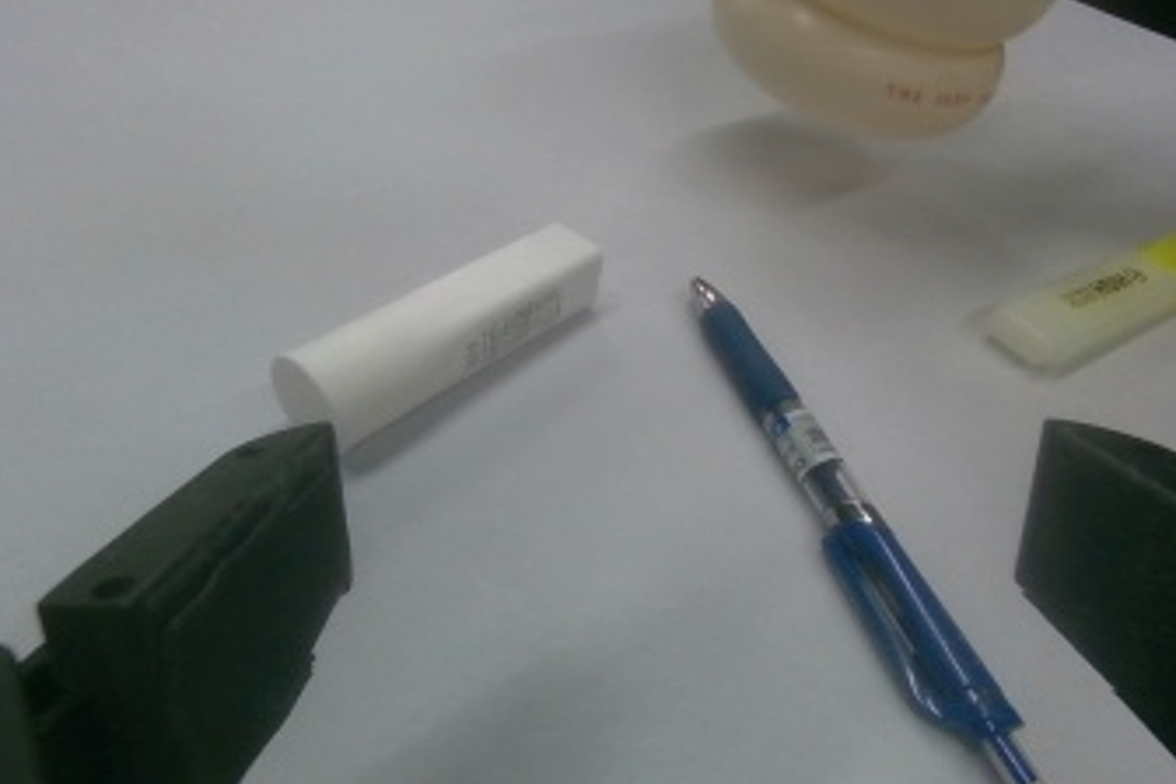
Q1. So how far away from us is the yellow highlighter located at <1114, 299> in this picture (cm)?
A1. 24.0 cm.

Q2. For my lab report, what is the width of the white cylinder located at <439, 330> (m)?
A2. 0.024 m.

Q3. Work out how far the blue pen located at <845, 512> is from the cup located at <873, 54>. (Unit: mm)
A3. 138 mm.

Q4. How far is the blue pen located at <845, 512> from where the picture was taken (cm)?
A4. 17.0 cm.

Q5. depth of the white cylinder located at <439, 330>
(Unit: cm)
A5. 17.7 cm.

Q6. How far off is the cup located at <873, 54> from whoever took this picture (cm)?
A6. 22.0 cm.

